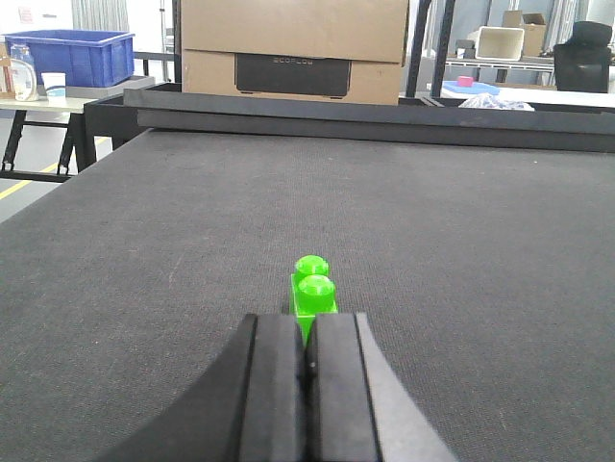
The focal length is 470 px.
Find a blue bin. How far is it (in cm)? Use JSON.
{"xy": [72, 54], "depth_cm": 132.7}
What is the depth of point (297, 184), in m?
0.728
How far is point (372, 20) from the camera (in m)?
0.913
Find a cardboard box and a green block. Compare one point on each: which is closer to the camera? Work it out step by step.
Cardboard box: at (293, 49), depth: about 91.7 cm
Green block: at (314, 287), depth: about 35.1 cm
Comparison: 35.1 < 91.7
Closer: green block
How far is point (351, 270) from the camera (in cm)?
47.7
